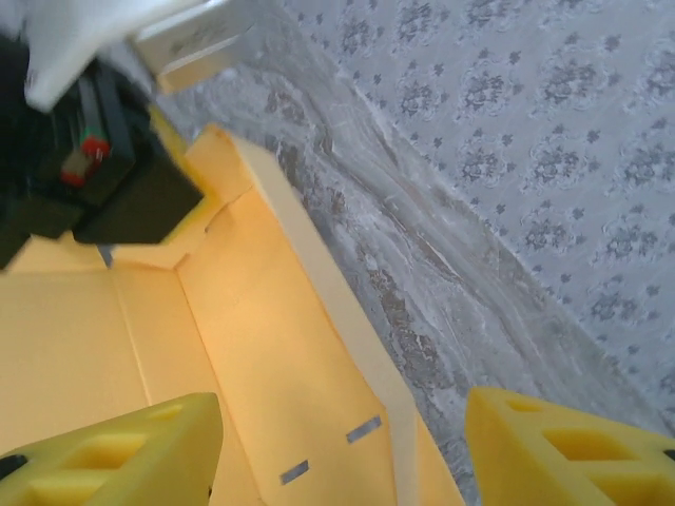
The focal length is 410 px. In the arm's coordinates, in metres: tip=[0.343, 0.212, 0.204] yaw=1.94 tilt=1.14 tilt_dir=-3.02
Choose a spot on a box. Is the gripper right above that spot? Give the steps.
Box: at (264, 348)
Spot straight below the gripper: (183, 497)
Error right in the image ≈ 0.014 m
Error up in the image ≈ 0.062 m
Image right, in the arm's axes = (cos(yaw), sin(yaw)) = (cos(1.94), sin(1.94)) = (-0.361, 0.933)
Image up, in the arm's axes = (-sin(yaw), cos(yaw)) = (-0.933, -0.361)
Move = error right × image right + error up × image up = 0.014 × (-0.361, 0.933) + 0.062 × (-0.933, -0.361) = (-0.063, -0.009) m
Goal = tip + move = (0.343, 0.212) + (-0.063, -0.009) = (0.280, 0.203) m
Length of the move = √((-0.063)² + (-0.009)²) = 0.064 m
Lined up (within 0.02 m)? 0.064 ≥ 0.02, so no
